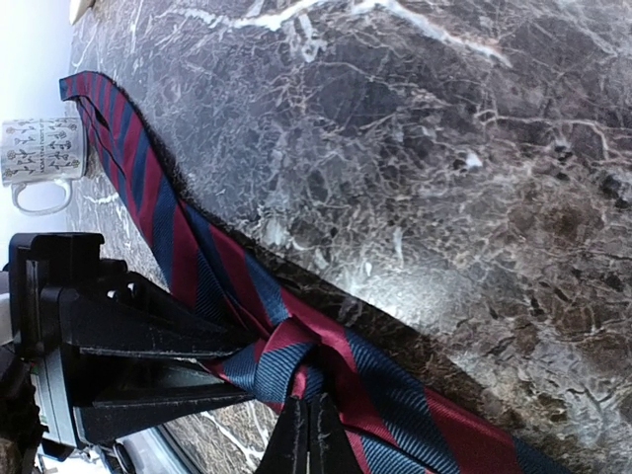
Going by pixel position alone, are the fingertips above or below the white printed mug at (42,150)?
Below.
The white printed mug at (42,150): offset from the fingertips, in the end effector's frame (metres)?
Left by 0.321 m; up by 0.047 m; forward by 0.266 m.
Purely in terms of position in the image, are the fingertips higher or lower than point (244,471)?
Higher.
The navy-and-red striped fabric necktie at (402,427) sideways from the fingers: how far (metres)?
Right by 0.029 m.
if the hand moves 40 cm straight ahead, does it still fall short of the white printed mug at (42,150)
No.
